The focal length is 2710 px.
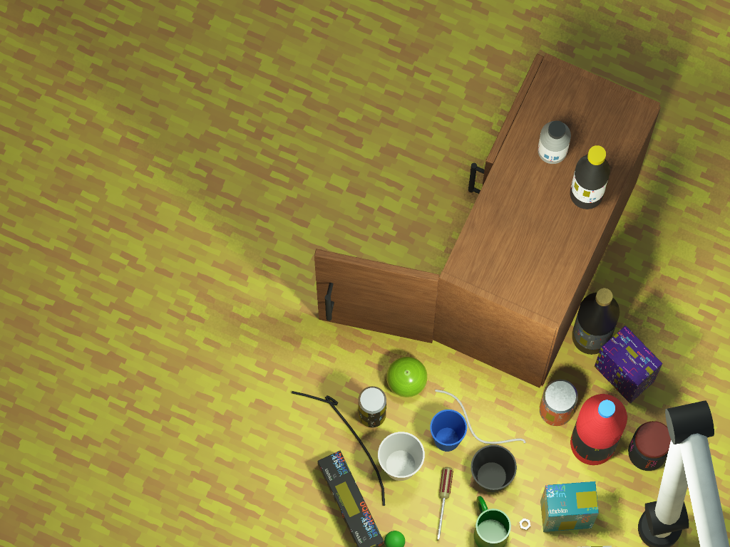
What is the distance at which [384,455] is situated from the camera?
202.25 inches

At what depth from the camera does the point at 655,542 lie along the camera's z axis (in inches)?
200.74

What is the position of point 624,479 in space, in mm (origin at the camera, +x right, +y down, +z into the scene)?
(496, 394, 5166)

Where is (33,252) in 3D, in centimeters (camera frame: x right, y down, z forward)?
(-64.7, -4.1, 528.6)

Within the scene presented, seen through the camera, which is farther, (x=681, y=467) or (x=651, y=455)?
(x=651, y=455)

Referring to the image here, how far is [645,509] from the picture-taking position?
5.026m

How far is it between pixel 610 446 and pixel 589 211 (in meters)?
0.481

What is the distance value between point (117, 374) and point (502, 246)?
868mm

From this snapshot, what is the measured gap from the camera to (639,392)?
5.167m

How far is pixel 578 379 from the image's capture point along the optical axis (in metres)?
5.217

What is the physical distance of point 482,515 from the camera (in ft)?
16.602

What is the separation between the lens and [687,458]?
450.9cm

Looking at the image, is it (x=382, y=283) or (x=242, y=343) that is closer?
(x=382, y=283)

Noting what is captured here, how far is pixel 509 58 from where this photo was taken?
5.390m

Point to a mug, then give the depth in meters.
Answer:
[491,526], 5.138 meters

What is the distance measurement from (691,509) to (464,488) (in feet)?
1.421

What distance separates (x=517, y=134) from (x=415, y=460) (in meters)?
0.702

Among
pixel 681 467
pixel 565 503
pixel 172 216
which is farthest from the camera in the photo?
pixel 172 216
